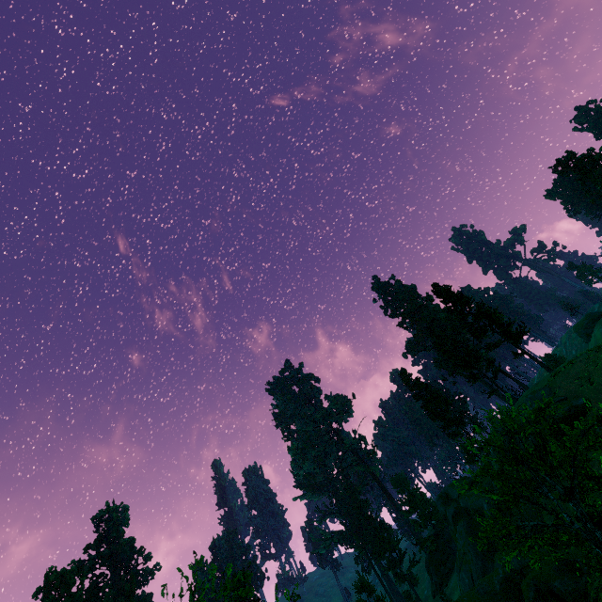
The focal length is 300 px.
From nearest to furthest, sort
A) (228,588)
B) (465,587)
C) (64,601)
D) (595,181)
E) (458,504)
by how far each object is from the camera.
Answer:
(228,588), (465,587), (458,504), (595,181), (64,601)

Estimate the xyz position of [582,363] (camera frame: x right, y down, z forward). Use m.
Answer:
(25.28, 5.61, 27.02)

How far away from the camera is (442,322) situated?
59281 millimetres

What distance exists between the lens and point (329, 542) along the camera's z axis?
238ft

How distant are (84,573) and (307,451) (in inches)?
2014

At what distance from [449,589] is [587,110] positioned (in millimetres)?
110042

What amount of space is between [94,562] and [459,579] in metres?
77.4

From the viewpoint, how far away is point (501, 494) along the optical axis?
12148mm

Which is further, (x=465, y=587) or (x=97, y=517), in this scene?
(x=97, y=517)

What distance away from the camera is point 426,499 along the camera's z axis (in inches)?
2314

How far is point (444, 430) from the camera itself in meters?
43.9

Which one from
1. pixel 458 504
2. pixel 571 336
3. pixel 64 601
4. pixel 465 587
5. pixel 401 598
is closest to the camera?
pixel 465 587

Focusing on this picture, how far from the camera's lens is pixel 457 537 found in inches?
1395

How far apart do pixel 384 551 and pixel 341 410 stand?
92.5ft

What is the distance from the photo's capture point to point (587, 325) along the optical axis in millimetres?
63031

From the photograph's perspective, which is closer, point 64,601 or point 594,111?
point 64,601

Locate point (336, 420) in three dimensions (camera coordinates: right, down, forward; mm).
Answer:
(9243, 31427, 78875)

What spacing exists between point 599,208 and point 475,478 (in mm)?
86107

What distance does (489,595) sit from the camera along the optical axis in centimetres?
2558

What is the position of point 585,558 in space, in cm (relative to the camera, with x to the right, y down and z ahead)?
(1931, 1745, 2042)

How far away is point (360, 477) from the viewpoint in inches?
3046

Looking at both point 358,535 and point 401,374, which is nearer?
point 401,374

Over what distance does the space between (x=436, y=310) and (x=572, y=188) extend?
46.9 m
